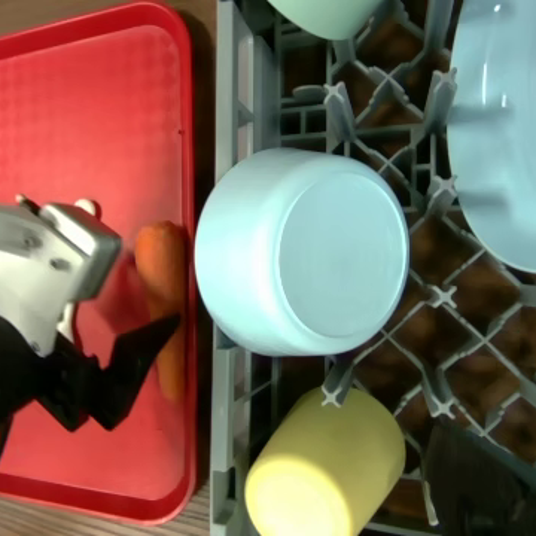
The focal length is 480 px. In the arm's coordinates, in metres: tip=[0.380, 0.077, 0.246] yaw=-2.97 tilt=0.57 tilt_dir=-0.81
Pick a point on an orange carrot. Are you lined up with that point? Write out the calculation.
Orange carrot: pixel (161, 240)
Where the gripper would land: (309, 349)
Gap right in the picture ≈ -0.114 m
Gap up in the picture ≈ 0.062 m
Picture right, in the arm's axes = (cos(yaw), sin(yaw)) = (cos(-2.97), sin(-2.97)) = (-0.985, -0.171)
Picture up, in the arm's axes = (-sin(yaw), cos(yaw)) = (0.171, -0.985)
Move = gap right × picture right + gap up × picture up = -0.114 × (-0.985, -0.171) + 0.062 × (0.171, -0.985) = (0.123, -0.042) m
Goal = tip + move = (0.380, 0.077) + (0.123, -0.042) = (0.503, 0.035) m
Length of the move = √(0.123² + (-0.042)²) = 0.130 m
Lined up (within 0.02 m)? 0.130 ≥ 0.02, so no
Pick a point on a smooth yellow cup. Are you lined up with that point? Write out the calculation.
Smooth yellow cup: pixel (331, 462)
Where the gripper would land: (309, 349)
Gap right in the picture ≈ 0.010 m
Gap up in the picture ≈ -0.055 m
Picture right, in the arm's axes = (cos(yaw), sin(yaw)) = (cos(-2.97), sin(-2.97)) = (-0.985, -0.171)
Picture up, in the arm's axes = (-sin(yaw), cos(yaw)) = (0.171, -0.985)
Move = gap right × picture right + gap up × picture up = 0.010 × (-0.985, -0.171) + (-0.055) × (0.171, -0.985) = (-0.019, 0.052) m
Goal = tip + move = (0.380, 0.077) + (-0.019, 0.052) = (0.361, 0.129) m
Length of the move = √((-0.019)² + 0.052²) = 0.055 m
Lined up (within 0.02 m)? 0.055 ≥ 0.02, so no
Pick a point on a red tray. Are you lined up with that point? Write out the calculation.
Red tray: pixel (52, 106)
Where the gripper would land: (309, 349)
Gap right in the picture ≈ -0.237 m
Gap up in the picture ≈ 0.187 m
Picture right, in the arm's axes = (cos(yaw), sin(yaw)) = (cos(-2.97), sin(-2.97)) = (-0.985, -0.171)
Picture up, in the arm's axes = (-sin(yaw), cos(yaw)) = (0.171, -0.985)
Move = gap right × picture right + gap up × picture up = -0.237 × (-0.985, -0.171) + 0.187 × (0.171, -0.985) = (0.265, -0.144) m
Goal = tip + move = (0.380, 0.077) + (0.265, -0.144) = (0.645, -0.067) m
Length of the move = √(0.265² + (-0.144)²) = 0.302 m
Lined up (within 0.02 m)? 0.302 ≥ 0.02, so no
